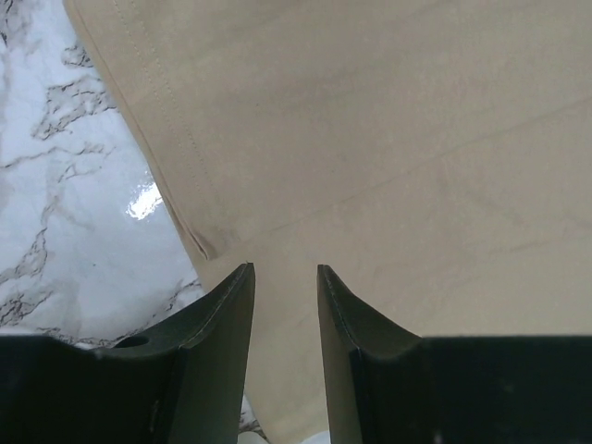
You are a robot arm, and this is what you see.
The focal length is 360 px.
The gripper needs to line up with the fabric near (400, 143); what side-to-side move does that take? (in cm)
right by 6.4cm
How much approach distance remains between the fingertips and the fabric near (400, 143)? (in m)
0.085m
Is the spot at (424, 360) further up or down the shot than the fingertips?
down
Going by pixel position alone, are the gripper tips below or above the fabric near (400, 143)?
below
